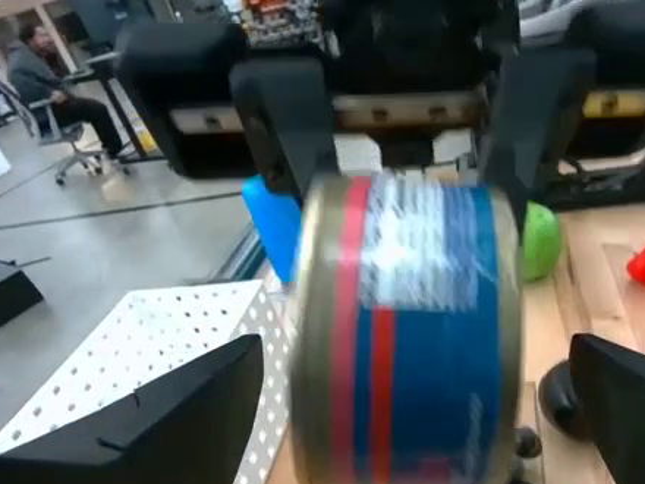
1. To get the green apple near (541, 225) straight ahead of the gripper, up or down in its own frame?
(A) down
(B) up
(A)
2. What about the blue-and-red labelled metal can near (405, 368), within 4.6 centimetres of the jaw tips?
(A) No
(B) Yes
(B)
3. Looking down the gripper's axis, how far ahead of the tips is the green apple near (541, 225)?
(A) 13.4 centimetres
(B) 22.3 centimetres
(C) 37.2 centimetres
(C)
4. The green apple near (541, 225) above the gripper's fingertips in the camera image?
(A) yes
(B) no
(A)
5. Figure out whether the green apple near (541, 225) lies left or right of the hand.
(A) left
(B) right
(B)
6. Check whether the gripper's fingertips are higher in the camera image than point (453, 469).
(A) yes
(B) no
(A)
